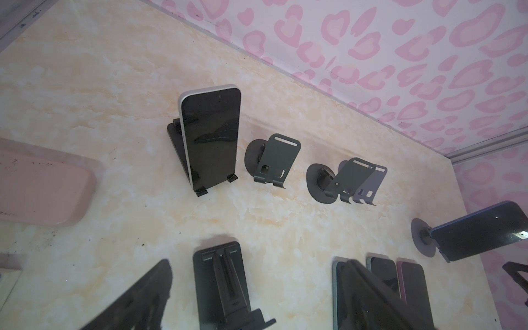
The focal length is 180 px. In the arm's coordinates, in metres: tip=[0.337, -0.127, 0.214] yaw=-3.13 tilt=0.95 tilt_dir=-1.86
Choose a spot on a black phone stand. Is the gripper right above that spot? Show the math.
Black phone stand: pixel (173, 135)
Spot straight below the gripper: (202, 260)
Error right in the picture ≈ -0.066 m
Error up in the picture ≈ 0.176 m
Picture right, in the arm's axes = (cos(yaw), sin(yaw)) = (cos(-3.13), sin(-3.13)) = (-1.000, -0.012)
Picture up, in the arm's axes = (-sin(yaw), cos(yaw)) = (0.012, -1.000)
Move = error right × picture right + error up × picture up = -0.066 × (-1.000, -0.012) + 0.176 × (0.012, -1.000) = (0.068, -0.175) m
New position = tip + move = (0.337, -0.127) + (0.068, -0.175) = (0.405, -0.302) m
Distance to move = √(0.068² + (-0.175)²) = 0.188 m
Lined up (within 0.02 m)? 0.188 ≥ 0.02, so no
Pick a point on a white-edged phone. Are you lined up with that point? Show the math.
White-edged phone: pixel (211, 137)
Spot straight below the gripper: (202, 260)
Error right in the picture ≈ -0.015 m (as if seen from straight overhead; perspective puts the point's pixel right of the landing spot)
Error up in the picture ≈ 0.130 m
Picture right, in the arm's axes = (cos(yaw), sin(yaw)) = (cos(-3.13), sin(-3.13)) = (-1.000, -0.012)
Picture up, in the arm's axes = (-sin(yaw), cos(yaw)) = (0.012, -1.000)
Move = error right × picture right + error up × picture up = -0.015 × (-1.000, -0.012) + 0.130 × (0.012, -1.000) = (0.017, -0.130) m
New position = tip + move = (0.337, -0.127) + (0.017, -0.130) = (0.354, -0.257) m
Distance to move = √(0.017² + (-0.130)²) = 0.131 m
Lined up (within 0.02 m)? 0.131 ≥ 0.02, so no
